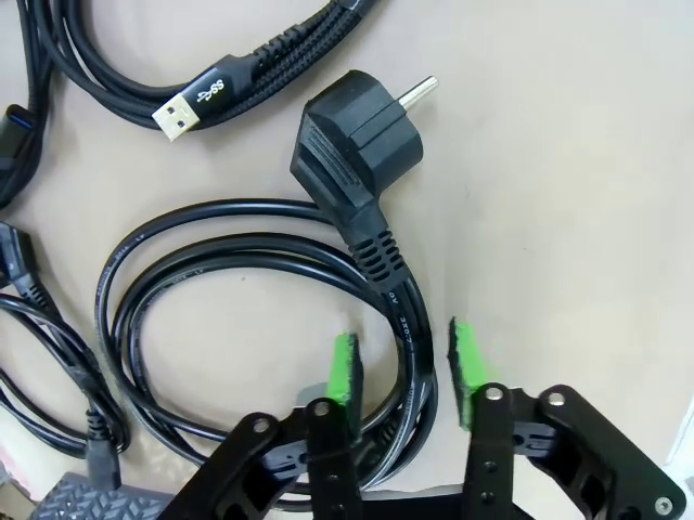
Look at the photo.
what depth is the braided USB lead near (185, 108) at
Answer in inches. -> 4.5 in.
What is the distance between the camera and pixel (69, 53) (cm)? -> 11.9 cm.
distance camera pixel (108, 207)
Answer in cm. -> 15.8 cm.
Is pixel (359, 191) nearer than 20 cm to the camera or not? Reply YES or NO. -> YES.
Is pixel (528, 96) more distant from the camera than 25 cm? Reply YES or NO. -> NO.
